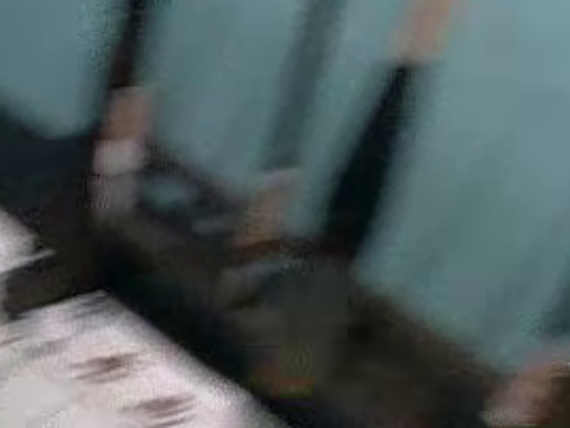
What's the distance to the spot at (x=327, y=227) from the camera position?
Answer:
11.6in, roughly.
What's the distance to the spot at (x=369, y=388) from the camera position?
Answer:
13.1in, roughly.
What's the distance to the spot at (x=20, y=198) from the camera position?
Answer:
19.9in, roughly.
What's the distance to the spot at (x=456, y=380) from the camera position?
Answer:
11.9in, roughly.
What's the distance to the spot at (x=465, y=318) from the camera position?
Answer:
17.6in, roughly.
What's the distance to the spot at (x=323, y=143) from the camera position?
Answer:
18.4in, roughly.
